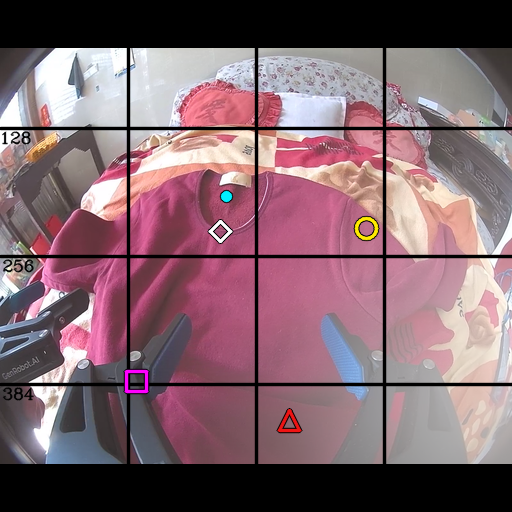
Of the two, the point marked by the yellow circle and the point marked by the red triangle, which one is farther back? The point marked by the yellow circle
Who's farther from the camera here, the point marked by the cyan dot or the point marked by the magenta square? The point marked by the cyan dot
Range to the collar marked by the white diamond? 243 mm
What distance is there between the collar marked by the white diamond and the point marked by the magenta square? 208 mm
